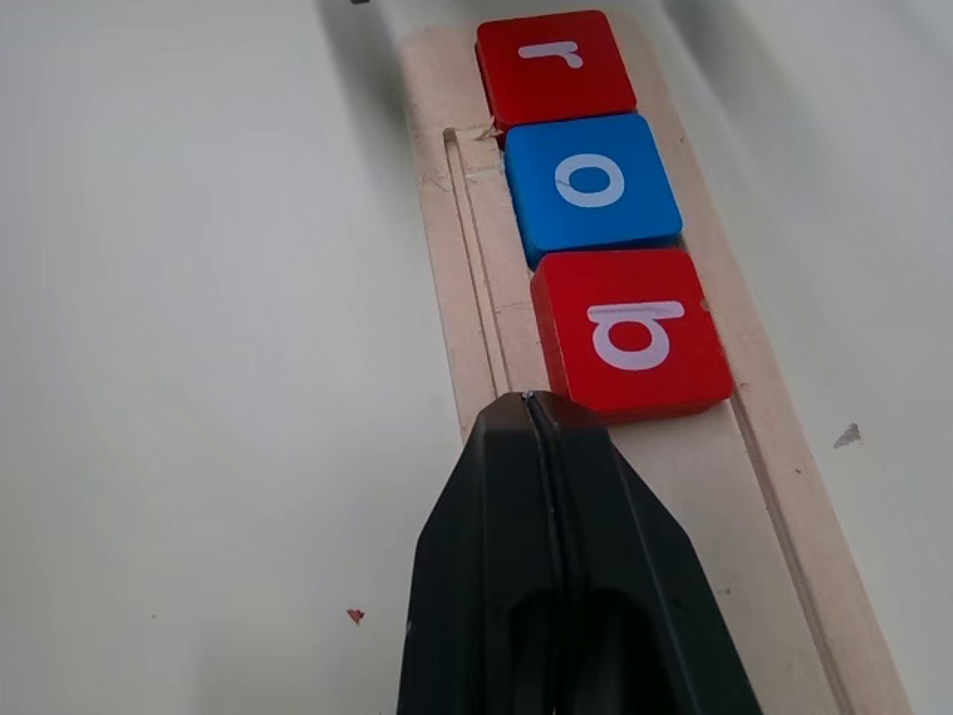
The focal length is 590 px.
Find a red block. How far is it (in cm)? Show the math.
Pixel: (633, 350)
Endpoints: (613, 251), (649, 417)
Span in the image = √((649 − 613)² + (417 − 251)²) = 170 px
Actual span ≈ 2.9 cm
Distance = focal length × actual span / span in the image = 590 × 2.9 / 170 = 10.1 cm
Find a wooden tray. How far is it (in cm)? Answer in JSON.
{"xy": [733, 469], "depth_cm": 9.7}
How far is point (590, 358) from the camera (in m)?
0.10
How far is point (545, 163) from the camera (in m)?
0.11
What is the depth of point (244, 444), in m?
0.10
